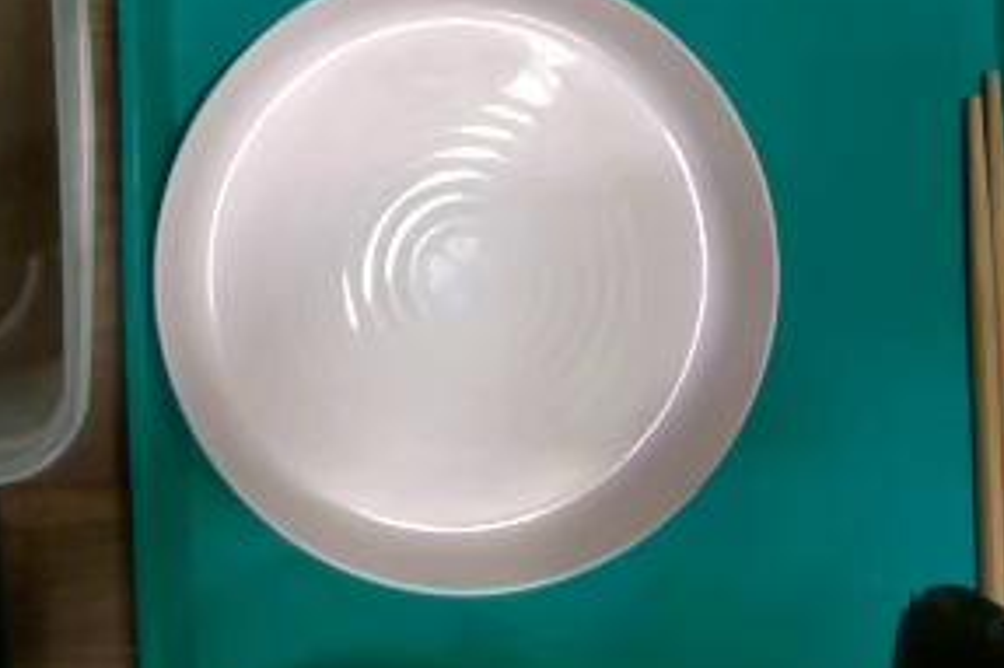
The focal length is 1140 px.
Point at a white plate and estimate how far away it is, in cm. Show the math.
Position in the image: (470, 229)
Edge pixels: (155, 276), (774, 276)
Apparent size = 774 - 155 = 619 px
Actual size ≈ 18.6 cm
Depth = focal length · actual size / apparent size = 1140 · 18.6 / 619 = 34.3 cm
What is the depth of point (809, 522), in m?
0.37
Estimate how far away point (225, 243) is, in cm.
33.1
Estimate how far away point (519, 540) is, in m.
0.34
